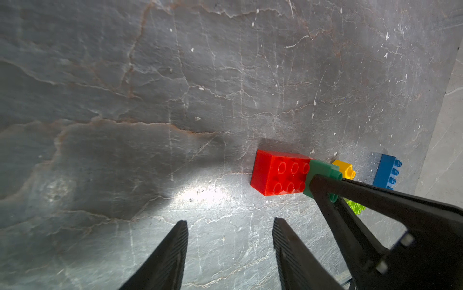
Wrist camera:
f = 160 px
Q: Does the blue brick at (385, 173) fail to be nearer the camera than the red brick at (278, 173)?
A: Yes
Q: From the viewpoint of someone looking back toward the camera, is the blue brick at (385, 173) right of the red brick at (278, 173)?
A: No
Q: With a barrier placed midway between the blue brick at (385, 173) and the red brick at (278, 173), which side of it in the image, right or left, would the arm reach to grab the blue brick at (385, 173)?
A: Right
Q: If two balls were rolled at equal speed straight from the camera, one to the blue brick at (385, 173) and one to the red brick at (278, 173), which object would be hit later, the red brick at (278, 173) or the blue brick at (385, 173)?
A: The blue brick
